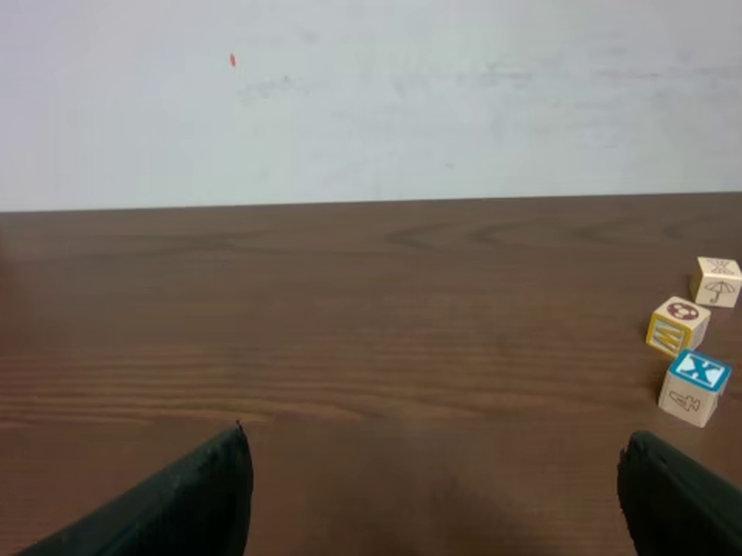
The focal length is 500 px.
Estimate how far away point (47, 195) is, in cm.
60.7
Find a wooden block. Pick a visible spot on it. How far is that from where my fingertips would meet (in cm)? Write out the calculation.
Where the fingertips would meet: pixel (431, 456), depth: about 9.5 cm
Wooden block: pixel (677, 323), depth: about 34.5 cm
Forward = object depth - fingertip depth = 34.5 - 9.5 = 25.0 cm
Right of the fingertips: about 16.7 cm
Down from the fingertips: about -0.3 cm
Distance = sqrt(forward^2 + right^2 + down^2) = sqrt(25.0^2 + 16.7^2 + (-0.3)^2) = 30.1 cm
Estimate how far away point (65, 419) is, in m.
0.323
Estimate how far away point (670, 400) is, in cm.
31.1
